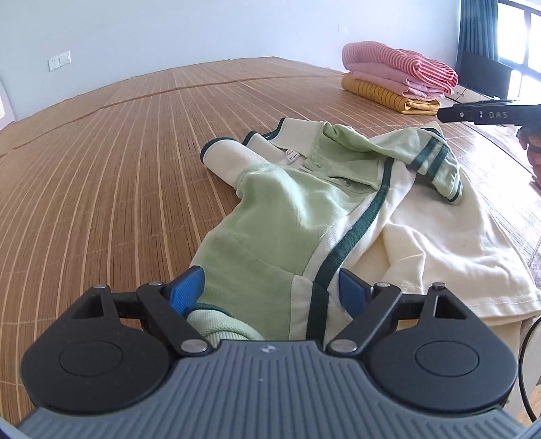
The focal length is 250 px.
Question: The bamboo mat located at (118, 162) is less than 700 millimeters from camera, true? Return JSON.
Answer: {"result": true}

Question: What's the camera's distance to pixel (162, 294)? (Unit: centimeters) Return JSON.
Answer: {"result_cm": 9.6}

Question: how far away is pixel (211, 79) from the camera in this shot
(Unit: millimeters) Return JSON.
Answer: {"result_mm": 761}

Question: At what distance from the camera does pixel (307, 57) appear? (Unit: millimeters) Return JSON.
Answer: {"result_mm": 1604}

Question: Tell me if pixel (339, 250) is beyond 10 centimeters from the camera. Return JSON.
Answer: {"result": true}

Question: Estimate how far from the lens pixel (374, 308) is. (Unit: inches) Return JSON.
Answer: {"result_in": 3.0}

